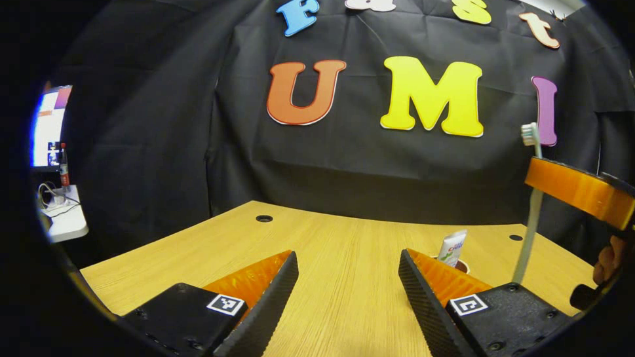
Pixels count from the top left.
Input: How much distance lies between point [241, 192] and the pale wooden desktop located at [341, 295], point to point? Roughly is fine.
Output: 63 centimetres.
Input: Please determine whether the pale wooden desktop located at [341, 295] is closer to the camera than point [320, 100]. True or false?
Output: True.
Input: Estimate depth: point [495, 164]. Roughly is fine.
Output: 53 centimetres.
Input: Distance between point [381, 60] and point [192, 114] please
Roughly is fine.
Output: 73 centimetres.
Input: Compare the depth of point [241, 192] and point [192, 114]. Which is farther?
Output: Point [241, 192].
